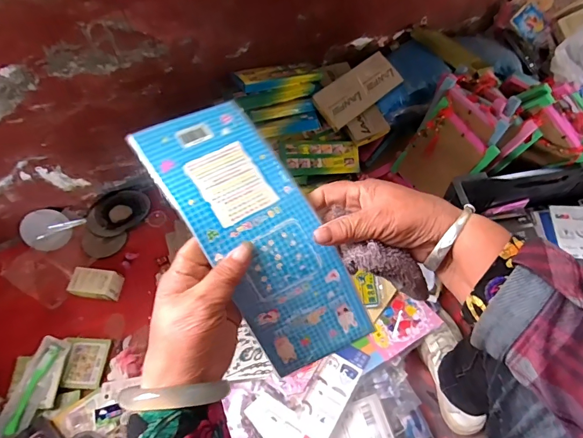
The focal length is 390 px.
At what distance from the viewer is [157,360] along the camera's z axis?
275 mm

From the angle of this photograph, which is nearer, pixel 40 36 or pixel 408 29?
pixel 40 36

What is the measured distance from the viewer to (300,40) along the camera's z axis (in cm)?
84.7

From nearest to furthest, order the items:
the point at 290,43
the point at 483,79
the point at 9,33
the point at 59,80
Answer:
the point at 9,33, the point at 59,80, the point at 483,79, the point at 290,43

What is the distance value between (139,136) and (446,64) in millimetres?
790

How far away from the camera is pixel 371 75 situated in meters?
0.878

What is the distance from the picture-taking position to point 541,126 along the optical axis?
28.94 inches

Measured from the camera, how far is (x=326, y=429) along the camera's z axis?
2.074ft

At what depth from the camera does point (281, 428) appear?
638 millimetres

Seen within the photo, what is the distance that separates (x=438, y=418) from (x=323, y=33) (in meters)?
0.814

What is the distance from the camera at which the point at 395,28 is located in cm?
96.3

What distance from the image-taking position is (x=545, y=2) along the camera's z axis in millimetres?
1059

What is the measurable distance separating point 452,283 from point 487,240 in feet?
0.167

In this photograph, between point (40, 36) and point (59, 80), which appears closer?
point (40, 36)

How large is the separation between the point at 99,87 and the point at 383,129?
56.2cm

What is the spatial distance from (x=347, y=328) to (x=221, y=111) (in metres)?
0.228

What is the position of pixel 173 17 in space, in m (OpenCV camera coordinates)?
(-0.196, -0.339, 0.682)

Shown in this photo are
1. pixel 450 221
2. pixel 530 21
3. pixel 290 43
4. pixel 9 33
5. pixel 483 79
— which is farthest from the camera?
pixel 530 21

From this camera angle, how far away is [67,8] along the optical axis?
598 mm

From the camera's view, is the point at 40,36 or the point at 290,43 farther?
the point at 290,43

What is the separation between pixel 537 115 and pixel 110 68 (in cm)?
77.7

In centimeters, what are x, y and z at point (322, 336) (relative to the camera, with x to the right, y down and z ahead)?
(2.8, 10.5, 35.1)

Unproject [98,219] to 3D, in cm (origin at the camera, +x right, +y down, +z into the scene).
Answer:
(-42.5, 0.1, 90.8)
